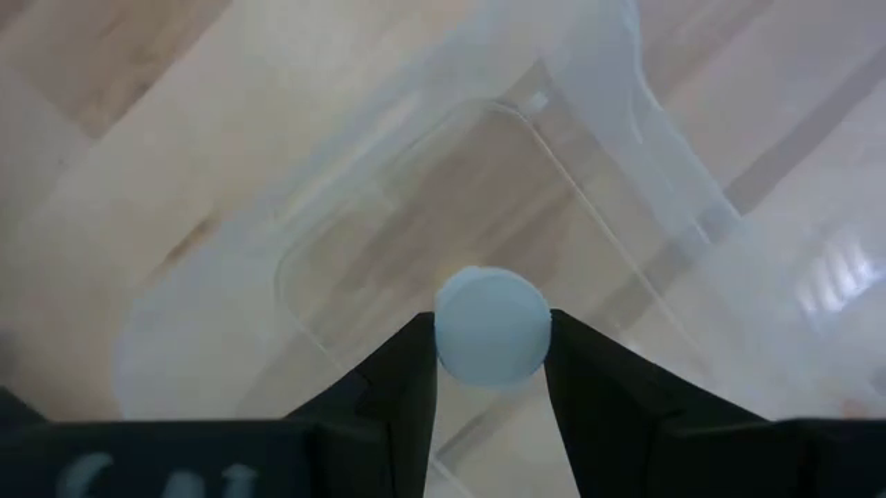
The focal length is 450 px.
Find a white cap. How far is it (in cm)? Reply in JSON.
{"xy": [490, 306], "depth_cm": 9.9}
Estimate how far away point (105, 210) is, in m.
0.165
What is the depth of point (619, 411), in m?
0.066
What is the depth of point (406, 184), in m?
0.172
